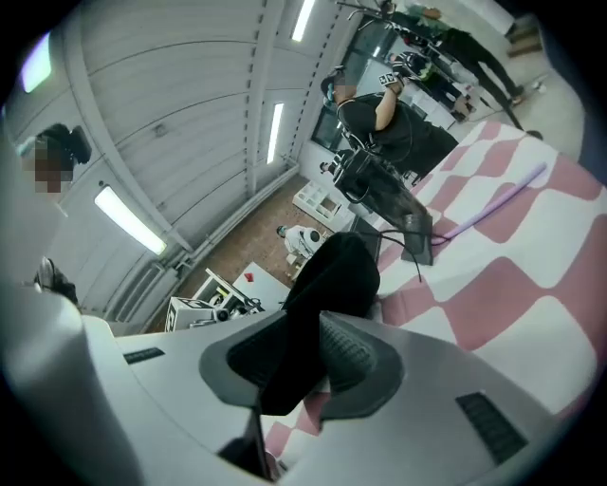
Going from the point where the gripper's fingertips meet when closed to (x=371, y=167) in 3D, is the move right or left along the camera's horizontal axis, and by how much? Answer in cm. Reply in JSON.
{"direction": "right", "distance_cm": 12.4}

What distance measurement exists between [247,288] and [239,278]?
0.667 ft

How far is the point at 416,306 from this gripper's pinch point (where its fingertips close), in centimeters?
16.5

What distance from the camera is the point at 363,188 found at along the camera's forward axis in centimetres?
22.6

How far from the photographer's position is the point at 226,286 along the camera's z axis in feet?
6.763

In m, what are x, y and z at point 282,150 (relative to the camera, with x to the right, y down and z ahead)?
(-0.532, -2.450, 3.450)

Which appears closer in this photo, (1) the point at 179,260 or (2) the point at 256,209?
(1) the point at 179,260

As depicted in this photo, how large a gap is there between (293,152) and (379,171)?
455.6cm

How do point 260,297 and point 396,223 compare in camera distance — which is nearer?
point 396,223

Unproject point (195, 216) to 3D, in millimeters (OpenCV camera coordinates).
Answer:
(-1971, -461, 2290)

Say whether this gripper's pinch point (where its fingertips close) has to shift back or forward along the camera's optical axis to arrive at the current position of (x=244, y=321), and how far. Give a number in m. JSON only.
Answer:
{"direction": "back", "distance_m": 0.026}

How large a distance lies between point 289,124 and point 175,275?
4111 mm

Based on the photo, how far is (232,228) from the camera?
2.987 metres

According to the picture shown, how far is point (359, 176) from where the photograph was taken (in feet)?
0.698

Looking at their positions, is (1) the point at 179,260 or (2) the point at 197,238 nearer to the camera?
(1) the point at 179,260

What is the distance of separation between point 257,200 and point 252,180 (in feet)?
1.582

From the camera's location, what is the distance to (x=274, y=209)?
11.815ft

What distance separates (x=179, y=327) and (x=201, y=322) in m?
0.031

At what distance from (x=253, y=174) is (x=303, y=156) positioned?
191.2 centimetres

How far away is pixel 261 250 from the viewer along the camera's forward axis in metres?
3.087

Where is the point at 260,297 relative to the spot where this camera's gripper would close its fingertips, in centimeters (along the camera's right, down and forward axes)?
(-65.7, 83.8, 204.6)

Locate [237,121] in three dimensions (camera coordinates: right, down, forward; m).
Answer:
(-1.031, -1.918, 1.784)

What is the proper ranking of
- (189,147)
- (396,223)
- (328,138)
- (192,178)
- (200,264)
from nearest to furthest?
(396,223)
(189,147)
(192,178)
(200,264)
(328,138)

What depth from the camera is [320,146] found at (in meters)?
3.554

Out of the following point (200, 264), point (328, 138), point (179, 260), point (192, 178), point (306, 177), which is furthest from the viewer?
point (306, 177)

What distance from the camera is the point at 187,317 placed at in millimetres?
150

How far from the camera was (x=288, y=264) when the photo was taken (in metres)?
3.107
